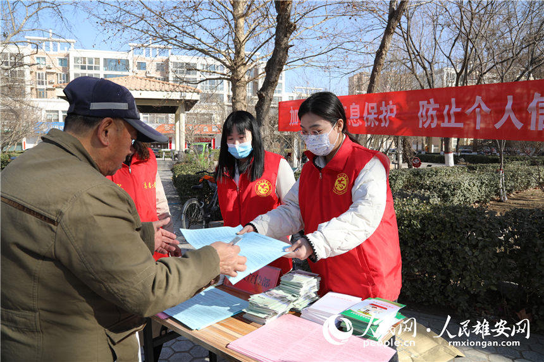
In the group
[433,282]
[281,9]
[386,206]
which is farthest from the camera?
[281,9]

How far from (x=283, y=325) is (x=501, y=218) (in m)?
2.99

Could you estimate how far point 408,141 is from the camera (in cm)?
1442

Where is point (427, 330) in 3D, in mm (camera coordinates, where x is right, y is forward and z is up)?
(1380, 3254, -1327)

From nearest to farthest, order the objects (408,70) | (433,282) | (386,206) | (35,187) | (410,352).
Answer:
1. (35,187)
2. (386,206)
3. (410,352)
4. (433,282)
5. (408,70)

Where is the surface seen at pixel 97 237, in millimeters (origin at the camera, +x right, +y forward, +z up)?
(-499, 1053, -161)

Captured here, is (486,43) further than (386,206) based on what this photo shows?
Yes

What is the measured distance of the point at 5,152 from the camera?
21.4 metres

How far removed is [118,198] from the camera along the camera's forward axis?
114cm

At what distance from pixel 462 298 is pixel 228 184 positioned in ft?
8.83

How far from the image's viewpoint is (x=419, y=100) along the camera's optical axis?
5148mm

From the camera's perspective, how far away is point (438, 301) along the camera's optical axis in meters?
3.91

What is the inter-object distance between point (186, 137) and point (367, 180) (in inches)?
1428

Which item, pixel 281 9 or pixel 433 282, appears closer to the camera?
pixel 433 282

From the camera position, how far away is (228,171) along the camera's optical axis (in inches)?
112

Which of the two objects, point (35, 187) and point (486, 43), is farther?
point (486, 43)

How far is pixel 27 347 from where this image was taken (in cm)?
113

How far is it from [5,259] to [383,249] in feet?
5.14

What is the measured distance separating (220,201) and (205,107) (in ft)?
110

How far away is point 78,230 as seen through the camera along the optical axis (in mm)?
1043

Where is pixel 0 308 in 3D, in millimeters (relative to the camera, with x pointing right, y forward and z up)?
(-839, 1138, -396)

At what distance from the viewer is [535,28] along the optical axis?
9750mm

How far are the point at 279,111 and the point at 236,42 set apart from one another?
85.3 inches
